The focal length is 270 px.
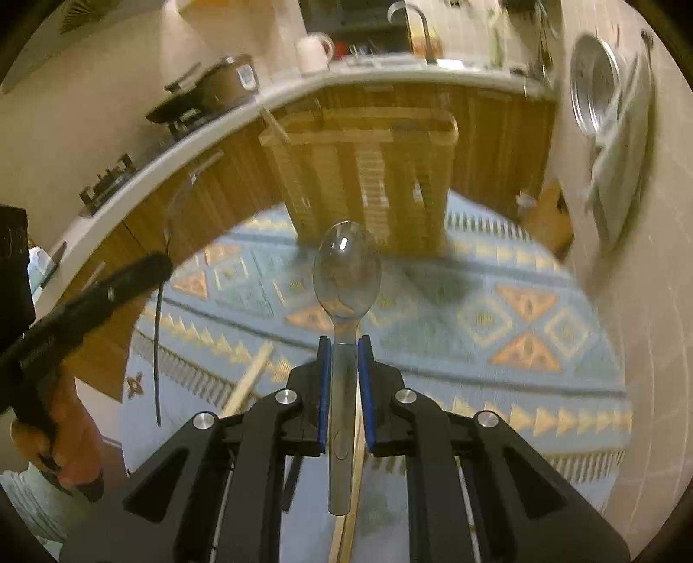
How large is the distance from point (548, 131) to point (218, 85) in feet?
4.87

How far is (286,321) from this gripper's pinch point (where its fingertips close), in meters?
0.16

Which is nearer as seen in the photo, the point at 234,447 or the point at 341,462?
the point at 234,447

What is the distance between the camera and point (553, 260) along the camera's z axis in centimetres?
26.1

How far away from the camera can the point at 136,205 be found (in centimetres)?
49.0

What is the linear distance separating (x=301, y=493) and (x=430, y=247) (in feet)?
0.90

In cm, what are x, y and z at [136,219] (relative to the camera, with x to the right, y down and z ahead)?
(-52.3, -15.7, 50.3)

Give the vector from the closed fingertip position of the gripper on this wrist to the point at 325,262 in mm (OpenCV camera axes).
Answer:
(-11, -46, 2)

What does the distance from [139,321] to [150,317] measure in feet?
0.11

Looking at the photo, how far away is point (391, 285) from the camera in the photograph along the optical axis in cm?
27.9

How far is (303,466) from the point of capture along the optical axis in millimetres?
180

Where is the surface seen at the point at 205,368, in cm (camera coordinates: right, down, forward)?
(-15.1, 9.3, 24.8)

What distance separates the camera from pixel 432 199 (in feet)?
0.76

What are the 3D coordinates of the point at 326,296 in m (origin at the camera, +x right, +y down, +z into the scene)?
(-0.009, 0.007, 0.129)

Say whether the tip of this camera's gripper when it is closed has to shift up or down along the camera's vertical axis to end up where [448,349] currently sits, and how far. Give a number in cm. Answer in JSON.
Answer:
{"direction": "down", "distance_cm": 2.5}

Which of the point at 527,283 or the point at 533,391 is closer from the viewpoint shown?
the point at 533,391

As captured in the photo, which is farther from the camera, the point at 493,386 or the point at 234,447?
the point at 493,386

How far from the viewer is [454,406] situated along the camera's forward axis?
0.633ft

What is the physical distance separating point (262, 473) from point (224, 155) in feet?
2.85

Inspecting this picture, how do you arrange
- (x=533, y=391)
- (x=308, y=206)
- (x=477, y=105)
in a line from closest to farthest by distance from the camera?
(x=533, y=391)
(x=308, y=206)
(x=477, y=105)

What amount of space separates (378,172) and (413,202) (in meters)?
0.04

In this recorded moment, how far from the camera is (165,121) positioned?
710mm

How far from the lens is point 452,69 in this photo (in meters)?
0.74

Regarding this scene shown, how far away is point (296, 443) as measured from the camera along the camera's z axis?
0.07 metres

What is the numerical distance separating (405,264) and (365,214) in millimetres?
73

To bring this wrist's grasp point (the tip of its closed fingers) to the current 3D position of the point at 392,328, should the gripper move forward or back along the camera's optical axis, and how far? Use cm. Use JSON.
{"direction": "forward", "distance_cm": 11.9}

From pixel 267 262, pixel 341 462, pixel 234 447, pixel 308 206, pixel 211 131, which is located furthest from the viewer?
pixel 211 131
